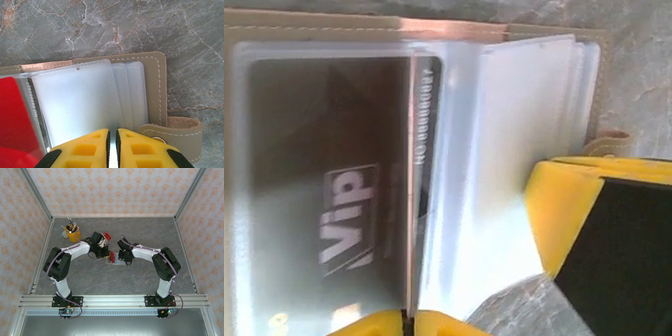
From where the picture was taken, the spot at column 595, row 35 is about 7.6 in away.
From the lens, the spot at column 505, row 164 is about 6.5 in away.
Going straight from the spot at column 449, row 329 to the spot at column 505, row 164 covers 3.5 in.
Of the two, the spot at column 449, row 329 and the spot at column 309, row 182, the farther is the spot at column 309, row 182.
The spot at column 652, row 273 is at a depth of 5.3 in.
